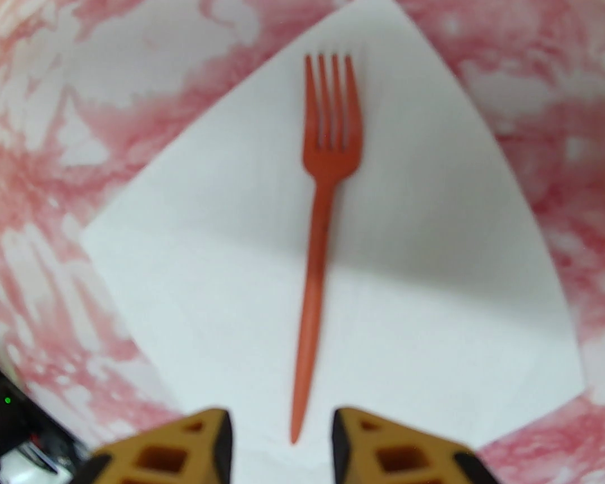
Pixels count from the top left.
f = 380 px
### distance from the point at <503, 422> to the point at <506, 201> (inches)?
4.0 in

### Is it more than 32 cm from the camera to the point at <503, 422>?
no

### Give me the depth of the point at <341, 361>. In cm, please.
15.7 cm

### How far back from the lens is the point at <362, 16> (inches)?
5.0 in

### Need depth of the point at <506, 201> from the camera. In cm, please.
12.4 cm

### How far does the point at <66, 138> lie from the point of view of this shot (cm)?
18.9 cm

